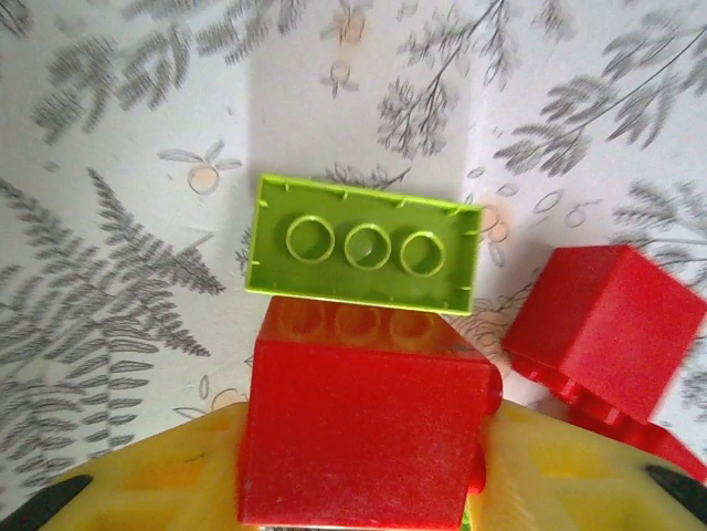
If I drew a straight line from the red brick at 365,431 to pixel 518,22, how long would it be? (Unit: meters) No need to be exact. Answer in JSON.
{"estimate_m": 0.14}
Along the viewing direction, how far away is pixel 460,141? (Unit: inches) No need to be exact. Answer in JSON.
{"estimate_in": 5}
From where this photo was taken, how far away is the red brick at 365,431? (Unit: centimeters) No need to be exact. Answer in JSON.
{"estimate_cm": 7}
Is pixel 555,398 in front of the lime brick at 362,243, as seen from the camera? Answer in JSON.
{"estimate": false}
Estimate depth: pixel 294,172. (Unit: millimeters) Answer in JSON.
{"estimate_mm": 129}
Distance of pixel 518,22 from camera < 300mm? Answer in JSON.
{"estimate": true}
